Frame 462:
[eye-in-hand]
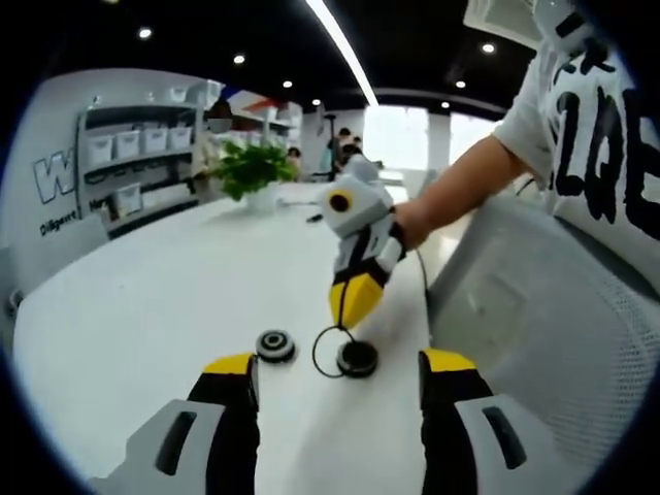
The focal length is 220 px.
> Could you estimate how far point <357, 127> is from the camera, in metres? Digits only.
4.37
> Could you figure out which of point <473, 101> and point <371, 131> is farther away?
point <371, 131>
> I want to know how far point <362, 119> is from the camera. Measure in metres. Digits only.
4.27
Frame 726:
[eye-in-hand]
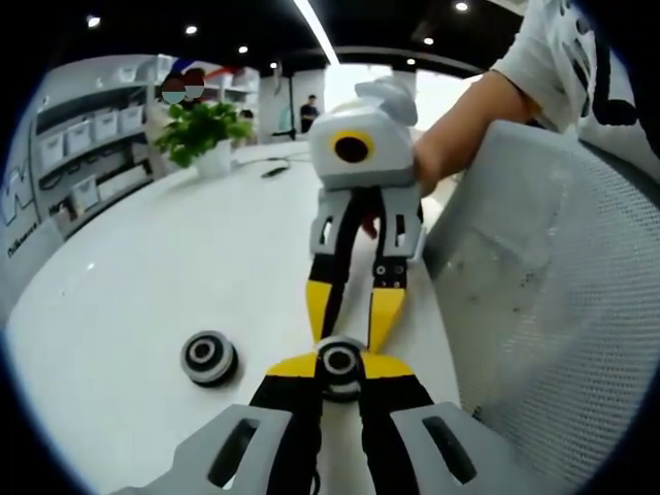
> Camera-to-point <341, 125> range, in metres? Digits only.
0.12
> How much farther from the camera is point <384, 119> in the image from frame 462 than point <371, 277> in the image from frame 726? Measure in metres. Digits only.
3.90
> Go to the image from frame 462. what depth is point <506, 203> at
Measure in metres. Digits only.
0.22
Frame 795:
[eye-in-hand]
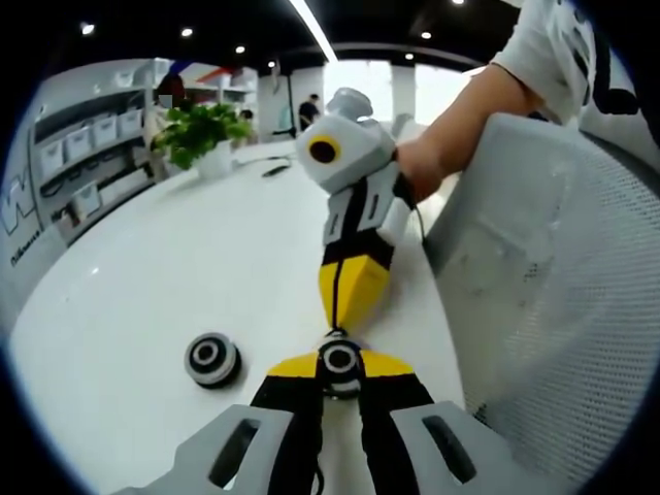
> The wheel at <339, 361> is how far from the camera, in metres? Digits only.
0.12
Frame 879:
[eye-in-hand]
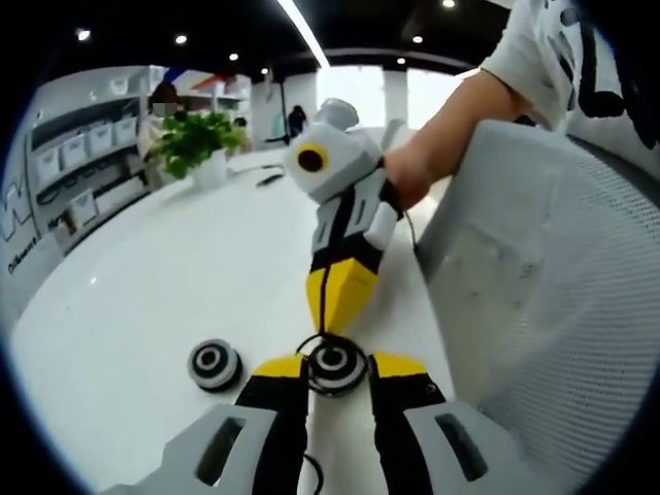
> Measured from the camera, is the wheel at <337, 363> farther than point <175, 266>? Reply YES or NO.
NO
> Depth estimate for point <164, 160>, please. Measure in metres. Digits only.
0.53
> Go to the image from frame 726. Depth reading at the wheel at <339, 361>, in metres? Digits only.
0.12
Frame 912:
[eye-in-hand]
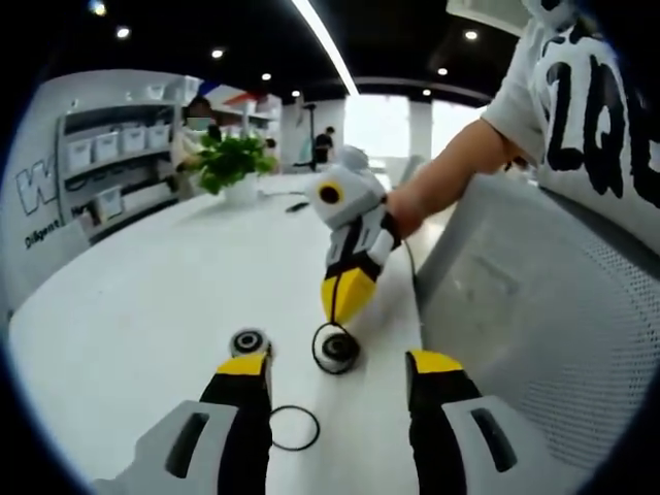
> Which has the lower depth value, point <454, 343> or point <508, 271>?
point <508, 271>
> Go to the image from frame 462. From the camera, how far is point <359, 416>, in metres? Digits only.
0.16
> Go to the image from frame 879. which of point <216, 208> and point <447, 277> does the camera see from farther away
point <216, 208>
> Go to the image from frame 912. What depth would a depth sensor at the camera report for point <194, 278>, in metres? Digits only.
0.33
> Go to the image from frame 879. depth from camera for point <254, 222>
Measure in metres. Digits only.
0.37
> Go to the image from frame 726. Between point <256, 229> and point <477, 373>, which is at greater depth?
point <256, 229>
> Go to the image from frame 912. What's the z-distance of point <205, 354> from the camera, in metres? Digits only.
0.19
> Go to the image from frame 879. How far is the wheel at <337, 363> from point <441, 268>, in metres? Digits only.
0.17
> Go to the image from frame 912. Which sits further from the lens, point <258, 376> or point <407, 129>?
point <407, 129>
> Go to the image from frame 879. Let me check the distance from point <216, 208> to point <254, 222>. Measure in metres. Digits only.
0.17
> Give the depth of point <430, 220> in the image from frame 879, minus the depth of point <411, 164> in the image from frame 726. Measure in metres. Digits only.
0.12
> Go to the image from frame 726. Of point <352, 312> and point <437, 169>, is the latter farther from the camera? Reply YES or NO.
YES
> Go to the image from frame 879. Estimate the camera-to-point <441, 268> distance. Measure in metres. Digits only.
0.24
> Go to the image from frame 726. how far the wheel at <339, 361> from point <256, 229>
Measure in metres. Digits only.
0.24
